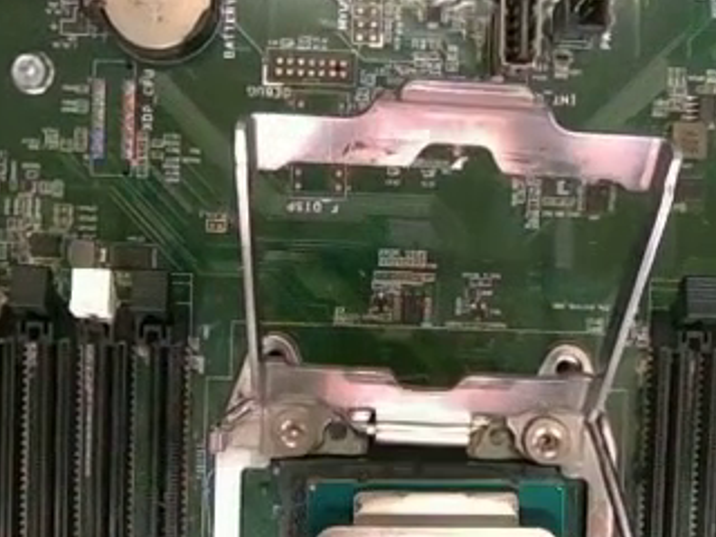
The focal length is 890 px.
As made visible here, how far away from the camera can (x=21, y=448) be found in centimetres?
16.6

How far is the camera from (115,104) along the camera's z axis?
16.8 cm

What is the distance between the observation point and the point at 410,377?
167 millimetres

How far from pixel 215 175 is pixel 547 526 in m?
0.088

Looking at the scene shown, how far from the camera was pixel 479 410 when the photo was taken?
0.163m

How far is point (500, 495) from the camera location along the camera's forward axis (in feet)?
0.516

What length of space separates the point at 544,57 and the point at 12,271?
103 mm

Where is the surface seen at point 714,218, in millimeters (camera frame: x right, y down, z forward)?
(68, -10, 167)

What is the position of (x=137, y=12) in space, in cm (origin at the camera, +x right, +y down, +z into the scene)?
(-4.0, -4.6, 16.2)

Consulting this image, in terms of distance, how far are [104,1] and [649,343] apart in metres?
0.119

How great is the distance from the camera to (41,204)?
0.168 m

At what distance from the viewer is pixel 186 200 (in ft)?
0.550

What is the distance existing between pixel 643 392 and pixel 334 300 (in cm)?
6.1

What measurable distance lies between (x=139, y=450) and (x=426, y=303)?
0.060 m

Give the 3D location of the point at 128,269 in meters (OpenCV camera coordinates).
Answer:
(-0.043, 0.000, 0.167)

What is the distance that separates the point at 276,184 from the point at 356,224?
0.017 meters

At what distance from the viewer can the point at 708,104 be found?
166mm

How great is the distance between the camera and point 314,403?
163mm
